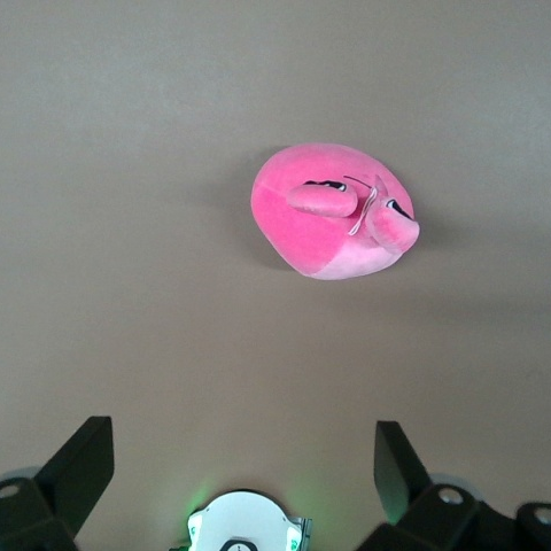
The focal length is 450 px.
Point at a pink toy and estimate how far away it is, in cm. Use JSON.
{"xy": [333, 211], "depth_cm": 38.9}
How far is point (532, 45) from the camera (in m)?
0.496
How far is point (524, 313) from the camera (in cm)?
58.8
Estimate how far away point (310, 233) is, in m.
0.442
